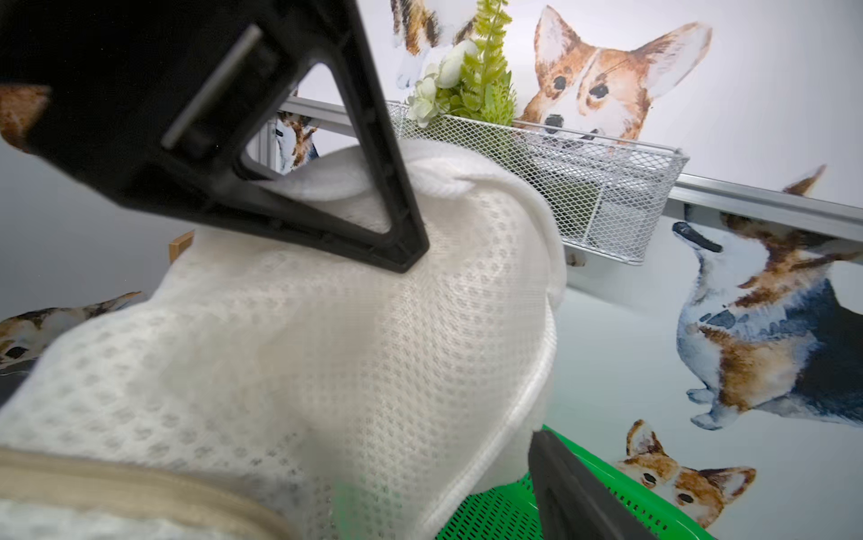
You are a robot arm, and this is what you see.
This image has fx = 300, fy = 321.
* **jaws-to-green basket at x=499, y=514 translation:** right by 10cm, down by 35cm, forward by 16cm
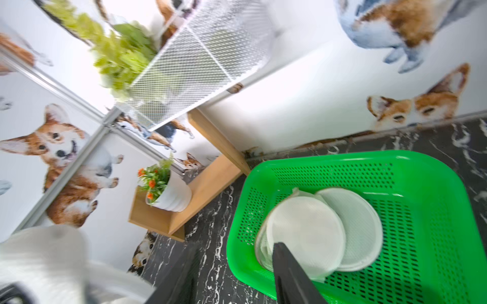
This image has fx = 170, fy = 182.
* **jaws-to-green perforated plastic basket at x=430, y=265 translation:** right by 30cm, down by 17cm, forward by 10cm
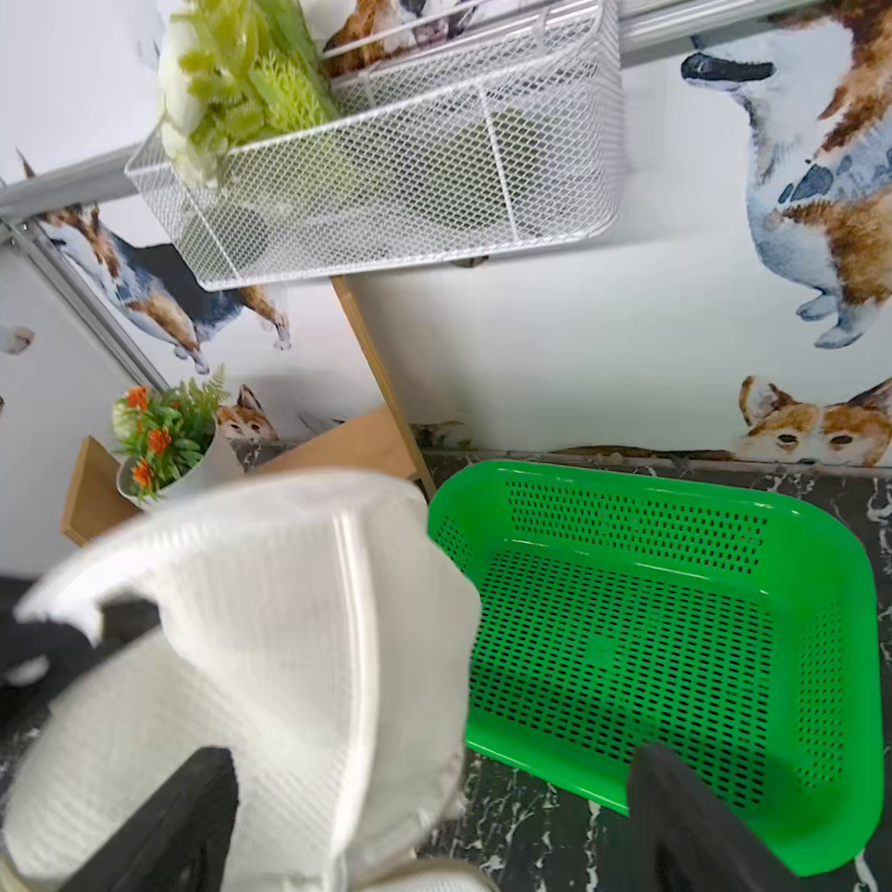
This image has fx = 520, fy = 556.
* **jaws-to-basket at x=473, y=157 translation:** right by 2cm, up by 11cm, forward by 35cm
